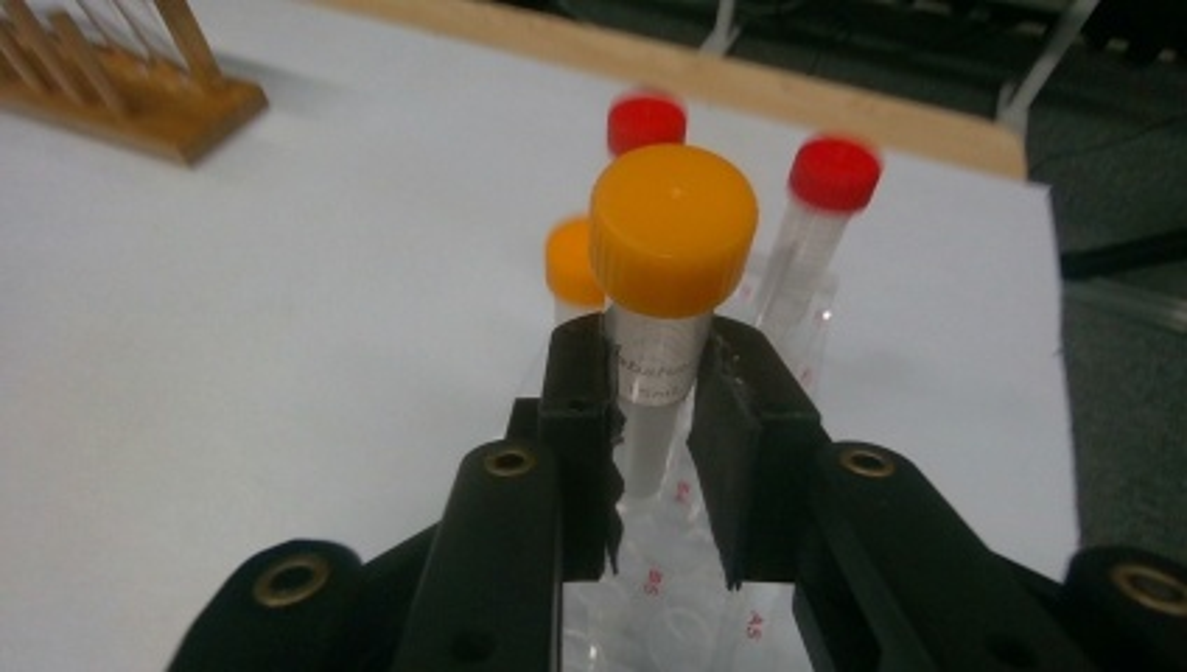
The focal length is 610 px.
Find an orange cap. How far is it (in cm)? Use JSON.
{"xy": [569, 278], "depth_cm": 13.3}
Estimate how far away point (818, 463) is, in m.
0.07
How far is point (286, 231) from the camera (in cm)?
30.7
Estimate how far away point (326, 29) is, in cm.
42.9
